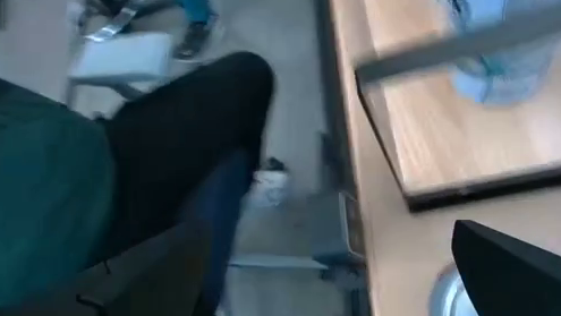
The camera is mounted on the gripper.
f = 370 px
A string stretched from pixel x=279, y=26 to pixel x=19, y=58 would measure 142.6 cm.
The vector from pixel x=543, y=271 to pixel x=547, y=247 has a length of 18.5 cm.
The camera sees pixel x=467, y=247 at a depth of 9.4 cm.
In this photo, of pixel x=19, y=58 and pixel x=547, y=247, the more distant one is pixel x=19, y=58.
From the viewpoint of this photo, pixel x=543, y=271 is 6.8 cm away.
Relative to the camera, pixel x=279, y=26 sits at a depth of 123.3 cm.
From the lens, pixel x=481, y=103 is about 21.2 cm away.
